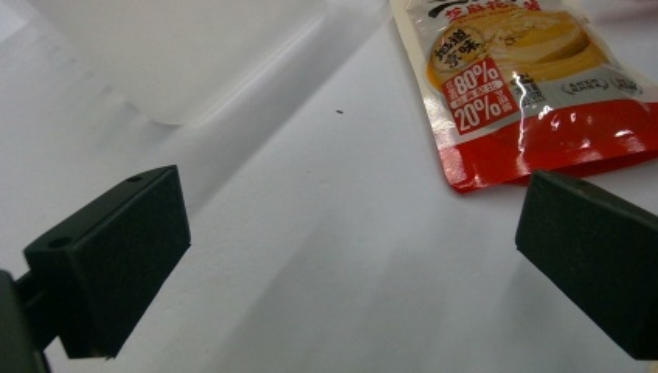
the pouch at column 526, row 86 range from camera = 13.1 cm
d(the spot at pixel column 273, row 39, the pouch at column 526, row 86) = 12.5 cm
depth at the spot at pixel column 50, row 219 = 16.0 cm
